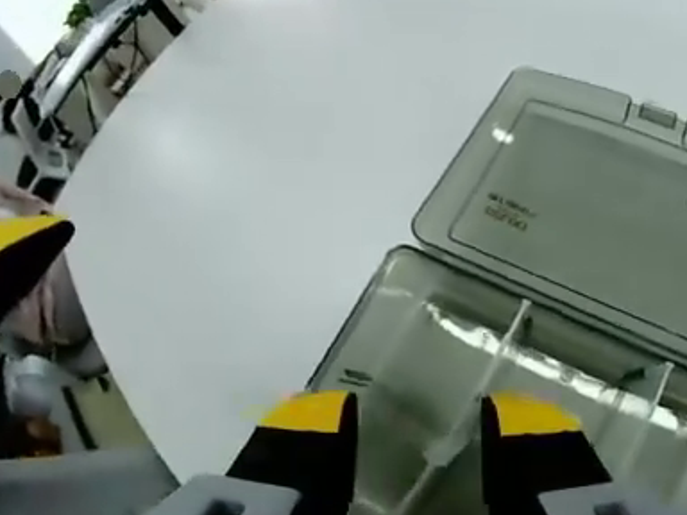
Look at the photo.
- Identify the one closer to the camera: pixel 560,24 or pixel 138,367.
= pixel 560,24
- I need to know which of pixel 469,270 and pixel 206,129 is farther from the camera.
= pixel 206,129
- Pixel 242,133 is further than pixel 303,154 by how much (meters)?
= 0.046
- i need the depth for pixel 310,183
Use meters.
= 0.240
